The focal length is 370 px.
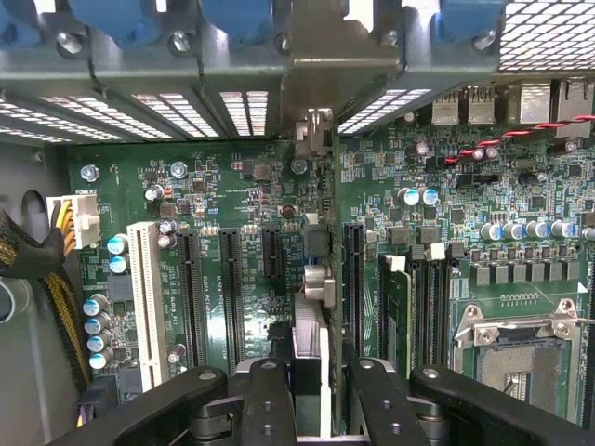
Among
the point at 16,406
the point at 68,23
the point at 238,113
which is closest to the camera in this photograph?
the point at 68,23

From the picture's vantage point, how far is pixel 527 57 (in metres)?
0.131

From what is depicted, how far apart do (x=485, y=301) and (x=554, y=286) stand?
0.041 meters

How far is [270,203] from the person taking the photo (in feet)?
0.605

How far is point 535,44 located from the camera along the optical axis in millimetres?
118

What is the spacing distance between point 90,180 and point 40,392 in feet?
0.318

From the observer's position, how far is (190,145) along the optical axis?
178mm

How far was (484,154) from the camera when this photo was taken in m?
0.180

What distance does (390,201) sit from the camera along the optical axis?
189mm

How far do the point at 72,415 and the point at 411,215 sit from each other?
0.650 feet

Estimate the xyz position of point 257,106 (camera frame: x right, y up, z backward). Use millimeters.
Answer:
(-11, 35, -105)

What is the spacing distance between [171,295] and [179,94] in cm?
12.4

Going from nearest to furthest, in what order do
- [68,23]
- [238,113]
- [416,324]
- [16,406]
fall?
[68,23], [238,113], [16,406], [416,324]

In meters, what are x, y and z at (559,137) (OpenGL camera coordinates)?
(0.118, 0.041, -0.162)

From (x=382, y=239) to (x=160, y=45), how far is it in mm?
147

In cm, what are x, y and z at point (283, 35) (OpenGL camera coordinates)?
(-0.3, 3.7, -7.1)

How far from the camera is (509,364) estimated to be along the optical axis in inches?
8.06

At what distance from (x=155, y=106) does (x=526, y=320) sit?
212 mm

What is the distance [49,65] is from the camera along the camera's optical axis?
6.9 centimetres

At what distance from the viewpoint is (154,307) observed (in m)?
0.173

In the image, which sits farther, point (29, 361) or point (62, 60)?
point (29, 361)

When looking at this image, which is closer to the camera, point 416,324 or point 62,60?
point 62,60
